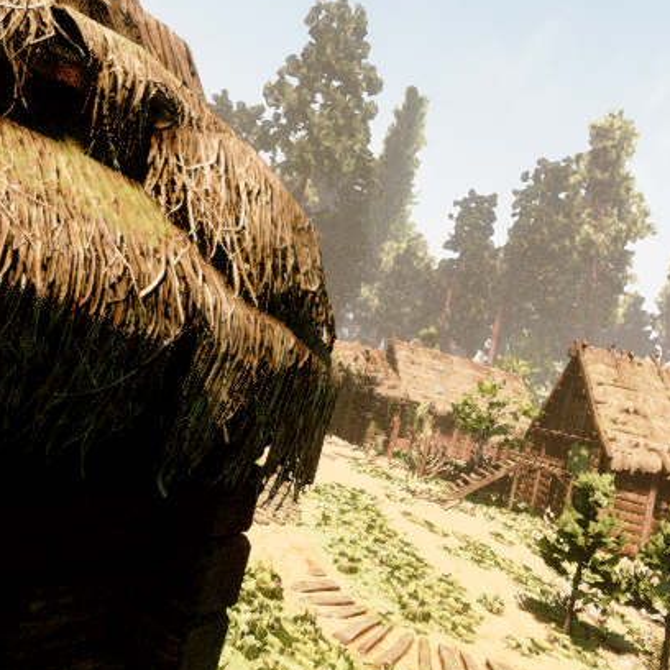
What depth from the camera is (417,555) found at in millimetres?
13958

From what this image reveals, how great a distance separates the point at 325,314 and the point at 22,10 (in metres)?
1.68

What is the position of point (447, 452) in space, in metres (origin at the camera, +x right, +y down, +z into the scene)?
(7.65, 8.06, 37.04)

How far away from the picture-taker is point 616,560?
11.7 metres

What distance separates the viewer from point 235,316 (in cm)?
185

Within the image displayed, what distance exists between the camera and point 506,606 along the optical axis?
1294 centimetres

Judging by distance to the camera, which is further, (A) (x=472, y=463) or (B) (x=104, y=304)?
(A) (x=472, y=463)

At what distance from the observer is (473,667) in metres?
9.15

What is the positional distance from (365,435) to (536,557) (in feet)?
45.8

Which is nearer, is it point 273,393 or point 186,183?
point 186,183

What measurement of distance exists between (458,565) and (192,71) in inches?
569

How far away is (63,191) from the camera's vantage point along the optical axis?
1394mm

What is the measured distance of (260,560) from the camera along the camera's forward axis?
948 cm

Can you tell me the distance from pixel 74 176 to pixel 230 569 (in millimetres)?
1956

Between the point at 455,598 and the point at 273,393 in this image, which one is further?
the point at 455,598

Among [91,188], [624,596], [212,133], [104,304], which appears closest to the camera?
[104,304]

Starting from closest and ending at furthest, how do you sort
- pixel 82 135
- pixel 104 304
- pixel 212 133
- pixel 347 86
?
1. pixel 104 304
2. pixel 82 135
3. pixel 212 133
4. pixel 347 86

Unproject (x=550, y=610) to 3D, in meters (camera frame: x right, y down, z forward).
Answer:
(5.32, 6.82, 13.54)

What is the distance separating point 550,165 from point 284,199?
292ft

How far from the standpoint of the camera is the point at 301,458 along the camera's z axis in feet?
8.88

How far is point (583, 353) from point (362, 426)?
43.1 ft

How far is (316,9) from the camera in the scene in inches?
2921

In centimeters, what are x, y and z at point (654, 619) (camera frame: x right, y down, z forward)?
(937, 839, 1626)
